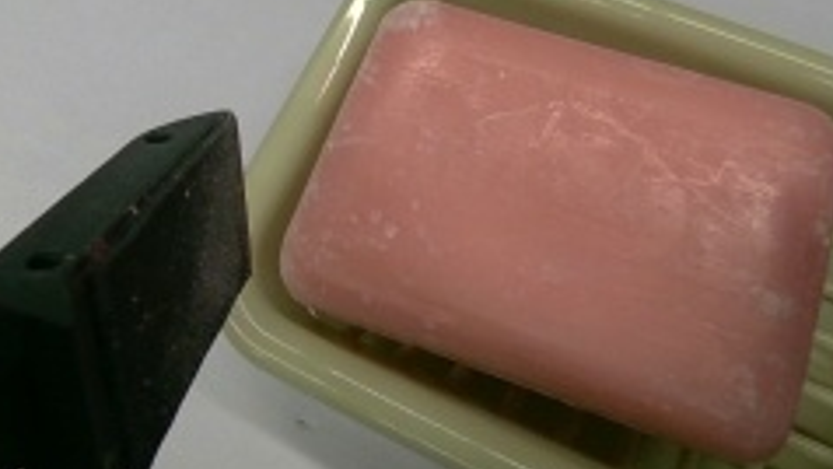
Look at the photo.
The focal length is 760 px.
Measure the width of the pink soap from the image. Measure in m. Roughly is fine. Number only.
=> 0.05
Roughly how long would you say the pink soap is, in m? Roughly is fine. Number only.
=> 0.07
